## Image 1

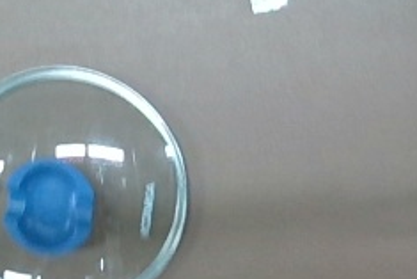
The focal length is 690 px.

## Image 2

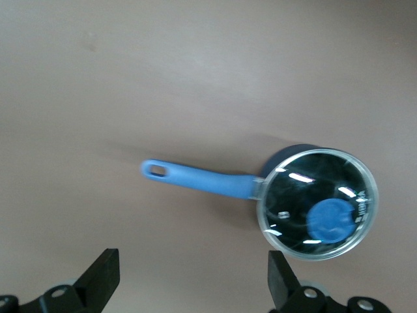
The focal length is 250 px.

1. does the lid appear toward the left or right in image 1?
Left
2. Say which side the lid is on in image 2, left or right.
Right
